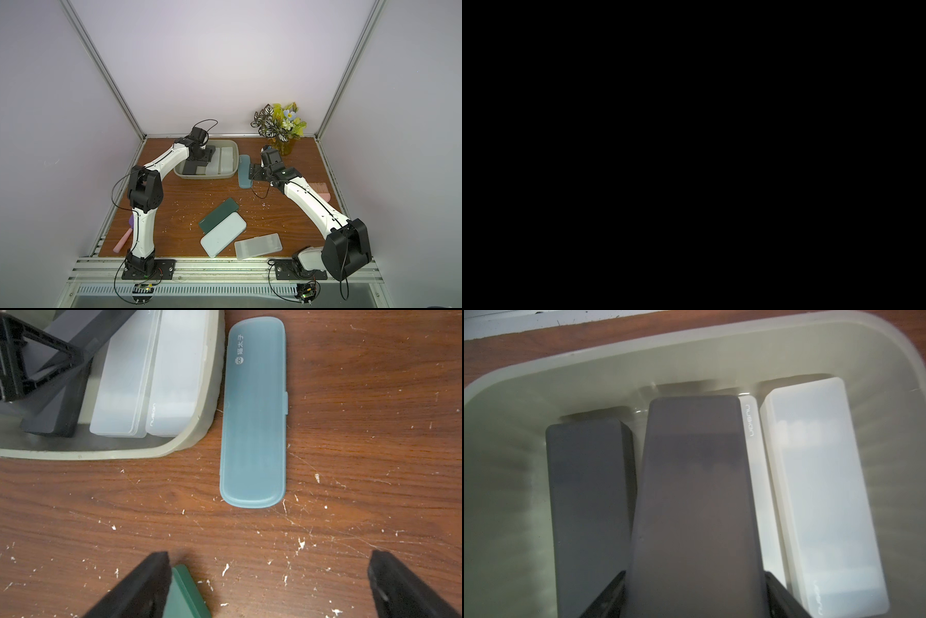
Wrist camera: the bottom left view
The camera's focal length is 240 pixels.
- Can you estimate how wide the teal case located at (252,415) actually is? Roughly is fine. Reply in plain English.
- Somewhere near 8 cm.
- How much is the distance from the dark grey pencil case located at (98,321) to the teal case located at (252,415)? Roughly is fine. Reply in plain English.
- Straight line: 24 cm.
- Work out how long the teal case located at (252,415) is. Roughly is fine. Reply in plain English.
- About 22 cm, I think.
